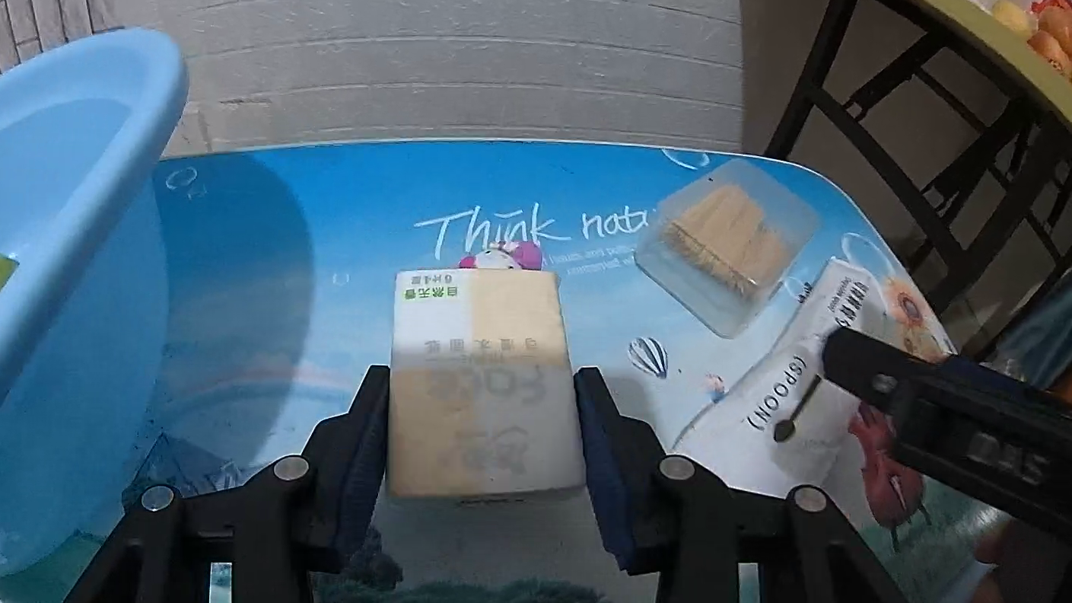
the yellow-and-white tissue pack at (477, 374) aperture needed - 45 mm
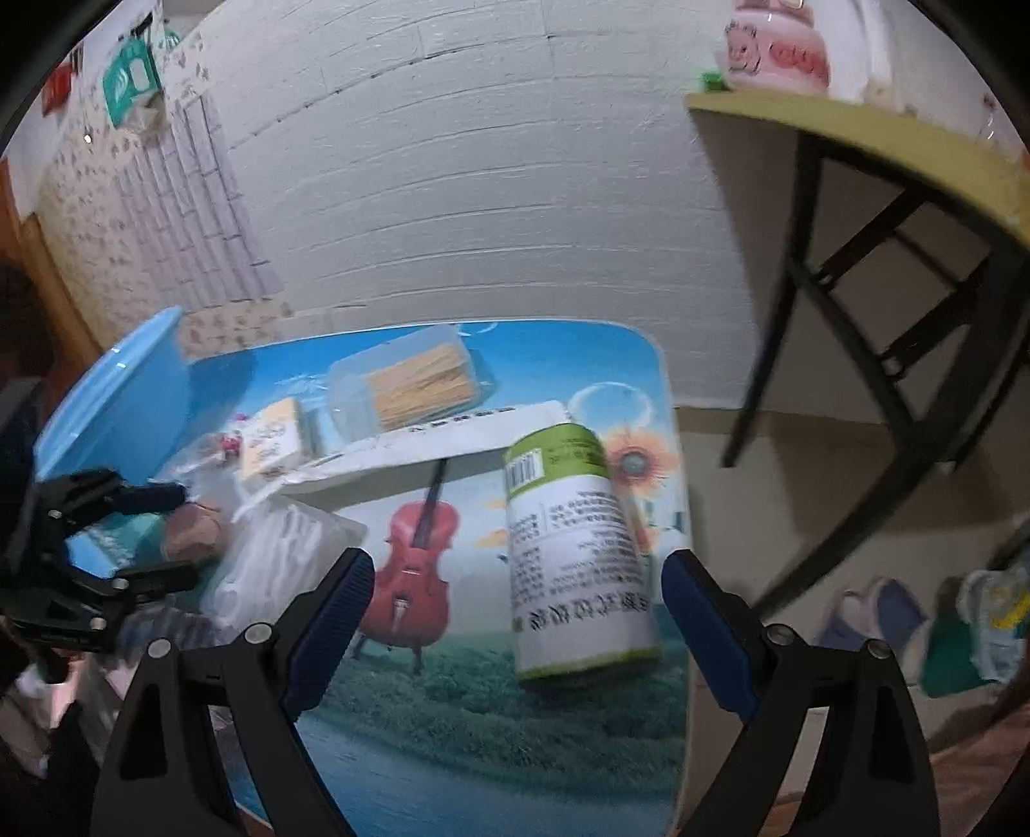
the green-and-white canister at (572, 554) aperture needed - 43 mm
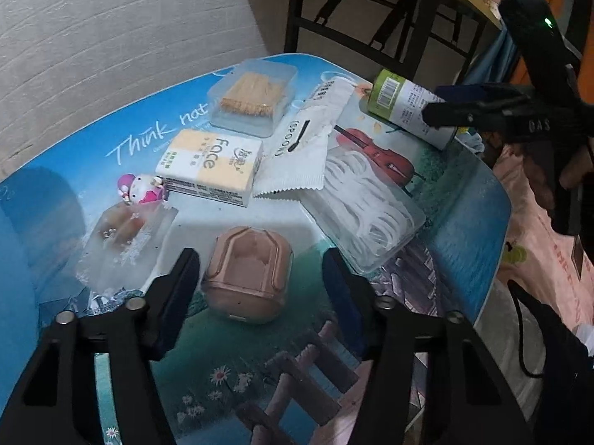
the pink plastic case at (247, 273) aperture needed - 36 mm
